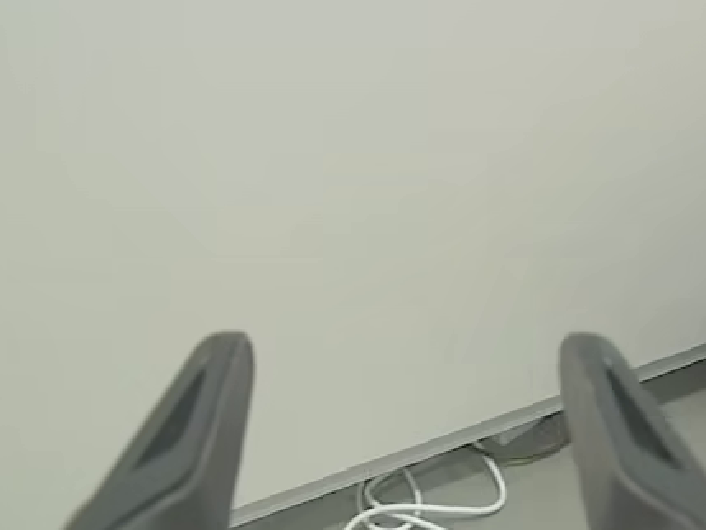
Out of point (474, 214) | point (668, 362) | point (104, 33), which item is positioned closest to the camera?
point (104, 33)

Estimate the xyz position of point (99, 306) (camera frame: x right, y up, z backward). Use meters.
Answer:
(-0.206, -0.035, -0.678)

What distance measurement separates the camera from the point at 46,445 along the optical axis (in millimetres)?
713

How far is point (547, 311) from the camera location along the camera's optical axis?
2.626 ft

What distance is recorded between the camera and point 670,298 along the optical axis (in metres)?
0.838

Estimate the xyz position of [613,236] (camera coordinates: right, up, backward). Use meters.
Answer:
(0.261, 0.029, -0.787)

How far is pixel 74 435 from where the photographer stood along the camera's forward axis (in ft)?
2.349

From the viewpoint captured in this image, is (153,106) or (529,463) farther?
(529,463)

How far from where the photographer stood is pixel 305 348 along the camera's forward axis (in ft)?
2.438

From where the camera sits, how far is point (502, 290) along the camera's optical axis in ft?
2.550

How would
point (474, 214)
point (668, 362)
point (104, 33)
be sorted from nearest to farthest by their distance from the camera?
1. point (104, 33)
2. point (474, 214)
3. point (668, 362)

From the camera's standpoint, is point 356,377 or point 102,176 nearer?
point 102,176

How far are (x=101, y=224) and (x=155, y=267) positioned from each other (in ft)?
0.180

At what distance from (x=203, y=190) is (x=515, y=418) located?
16.18 inches

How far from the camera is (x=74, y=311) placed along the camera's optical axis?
26.52 inches

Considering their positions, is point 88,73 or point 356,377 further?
point 356,377

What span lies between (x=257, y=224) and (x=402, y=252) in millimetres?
134

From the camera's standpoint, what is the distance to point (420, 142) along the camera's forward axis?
697 mm

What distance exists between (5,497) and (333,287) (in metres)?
0.341

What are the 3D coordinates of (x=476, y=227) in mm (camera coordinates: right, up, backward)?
(116, 34, -743)

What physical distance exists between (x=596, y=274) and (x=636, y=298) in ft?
0.208

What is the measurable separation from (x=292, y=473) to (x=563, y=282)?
0.331m

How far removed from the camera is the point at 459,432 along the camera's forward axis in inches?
32.59
